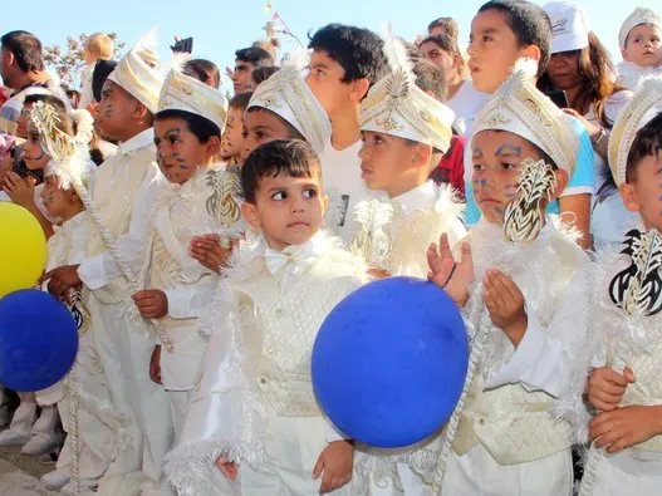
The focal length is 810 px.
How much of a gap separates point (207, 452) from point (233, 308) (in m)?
0.46

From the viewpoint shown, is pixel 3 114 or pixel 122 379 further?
pixel 3 114

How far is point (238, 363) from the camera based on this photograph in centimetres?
255

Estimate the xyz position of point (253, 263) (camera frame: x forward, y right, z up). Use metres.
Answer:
(2.62, -0.25, -0.05)

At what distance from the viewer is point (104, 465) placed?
4.18 metres

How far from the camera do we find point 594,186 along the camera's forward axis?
117 inches

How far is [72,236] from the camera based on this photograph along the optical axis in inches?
162

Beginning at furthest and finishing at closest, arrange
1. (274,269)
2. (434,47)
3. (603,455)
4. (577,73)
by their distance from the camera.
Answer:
(434,47) > (577,73) > (274,269) > (603,455)

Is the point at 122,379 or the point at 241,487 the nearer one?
the point at 241,487

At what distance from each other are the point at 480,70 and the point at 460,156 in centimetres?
37

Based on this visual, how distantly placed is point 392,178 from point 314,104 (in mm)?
600

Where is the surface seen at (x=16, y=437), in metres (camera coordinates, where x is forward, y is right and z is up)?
(5.03, -1.95, -1.17)

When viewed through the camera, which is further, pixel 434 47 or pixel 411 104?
pixel 434 47

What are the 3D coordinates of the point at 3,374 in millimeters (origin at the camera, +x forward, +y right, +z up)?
(3301, -1333, -516)

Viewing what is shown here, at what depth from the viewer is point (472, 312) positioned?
7.03ft

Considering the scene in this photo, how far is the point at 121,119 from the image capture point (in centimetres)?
414

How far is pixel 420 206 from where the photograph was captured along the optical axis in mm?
2774

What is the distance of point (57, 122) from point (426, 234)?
2.27 m

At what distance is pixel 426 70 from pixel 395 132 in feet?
1.85

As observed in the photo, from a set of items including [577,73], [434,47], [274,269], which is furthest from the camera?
[434,47]

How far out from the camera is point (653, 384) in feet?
6.68

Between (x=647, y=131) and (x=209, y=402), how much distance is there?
1.51 metres

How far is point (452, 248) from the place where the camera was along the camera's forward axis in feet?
8.33
